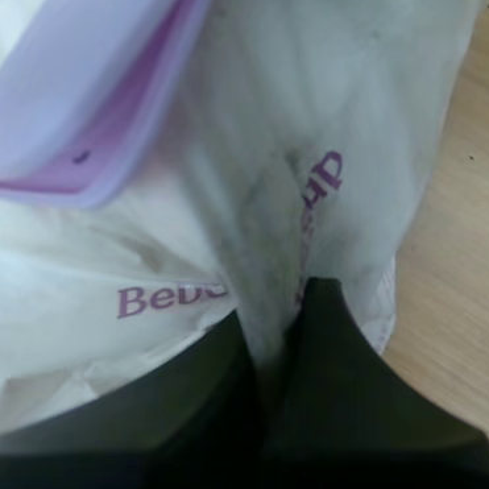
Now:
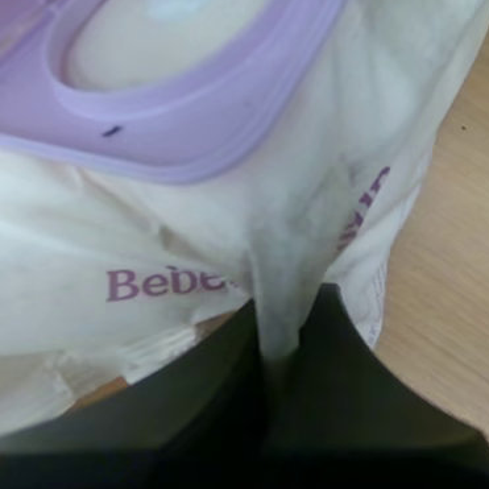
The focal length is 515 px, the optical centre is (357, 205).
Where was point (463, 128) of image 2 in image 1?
[470, 158]
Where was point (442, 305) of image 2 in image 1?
[452, 331]
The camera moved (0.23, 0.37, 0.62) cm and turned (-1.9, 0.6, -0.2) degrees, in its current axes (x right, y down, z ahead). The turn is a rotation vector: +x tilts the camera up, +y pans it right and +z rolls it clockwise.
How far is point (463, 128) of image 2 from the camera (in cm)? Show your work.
In image 1: (470, 158)
Lens distortion: small
With the camera's turn undone = (470, 158) rotated by (1.9, -0.6, 0.2) degrees = (465, 141)
Shift in y = 141 - 128 = 13 px
Pixels from centre = 141 - 205 = -64 px
Depth = (focal length * move down - pixels from centre * move ahead) / shift = (515 * 0.37 - (-64) * 0.62) / 13 = (190.55 - (-39.68)) / 13 = 230.23 / 13 = 17.7 cm
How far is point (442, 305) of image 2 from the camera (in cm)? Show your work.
In image 1: (452, 331)
Lens distortion: small
With the camera's turn undone = (452, 331) rotated by (1.9, -0.6, 0.2) degrees = (445, 313)
Shift in y = 313 - 305 = 8 px, too small to triangulate
Depth: about 15.3 cm
